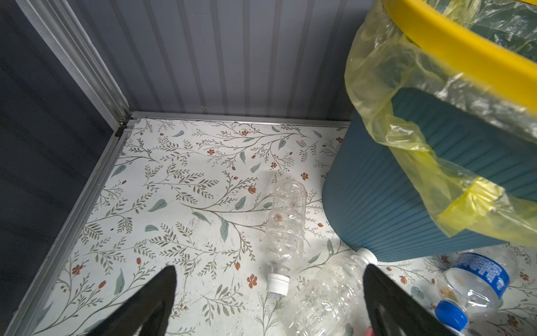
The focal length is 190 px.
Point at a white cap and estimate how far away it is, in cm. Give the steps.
Location: (277, 281)
Endpoints: (267, 281), (288, 286)
Apparent span = sqrt((288 - 267)^2 + (286 - 281)^2) = 22 px
True span: about 3.0 cm
Distance from the camera = focal length * true span / apparent span = 190 * 3.0 / 22 = 25.9 cm
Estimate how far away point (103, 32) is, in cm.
35.5
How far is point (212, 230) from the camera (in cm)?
33.0
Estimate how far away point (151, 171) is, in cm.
38.0
